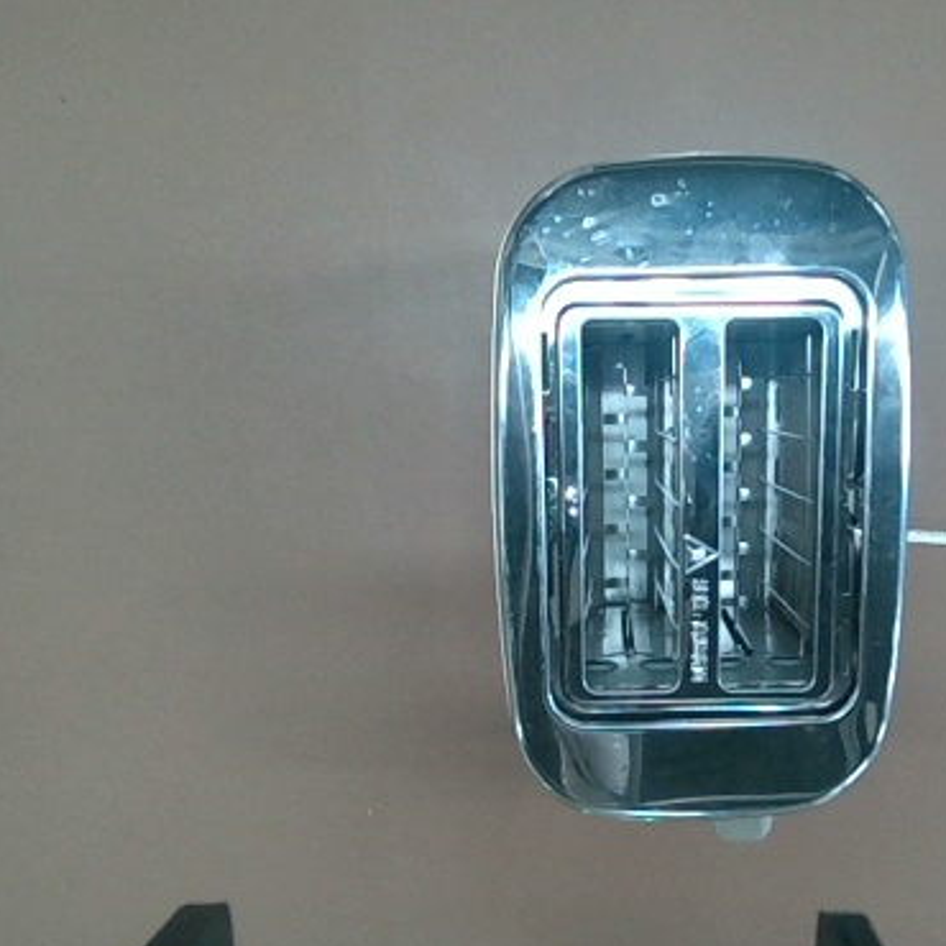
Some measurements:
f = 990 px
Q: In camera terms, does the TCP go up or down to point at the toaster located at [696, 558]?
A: Move the hand up.
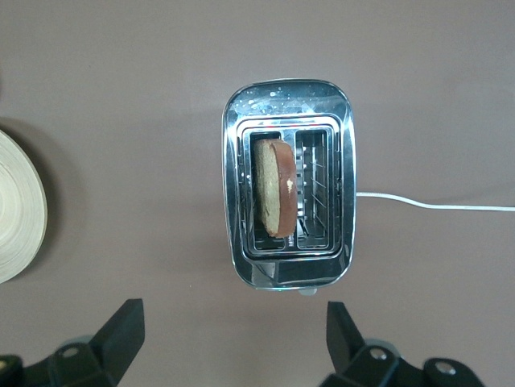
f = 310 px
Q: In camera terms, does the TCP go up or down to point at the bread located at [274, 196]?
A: Move the hand up.
